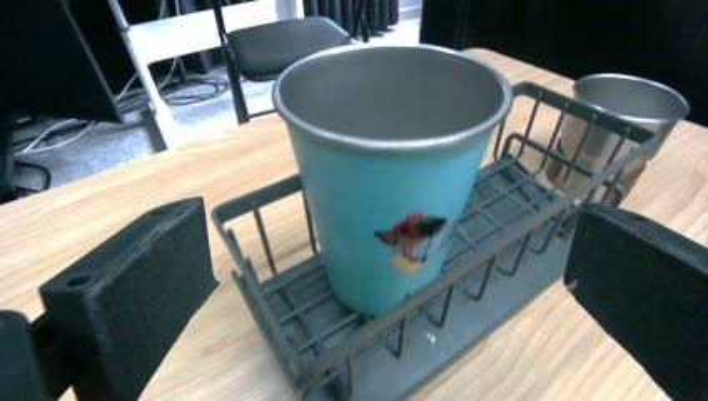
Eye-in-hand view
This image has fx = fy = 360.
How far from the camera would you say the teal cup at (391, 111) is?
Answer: The camera is 17.7 centimeters from the teal cup at (391, 111).
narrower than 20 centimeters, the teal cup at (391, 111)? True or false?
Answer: True
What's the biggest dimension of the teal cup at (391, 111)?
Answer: I'd put the teal cup at (391, 111) at 10.1 centimeters.
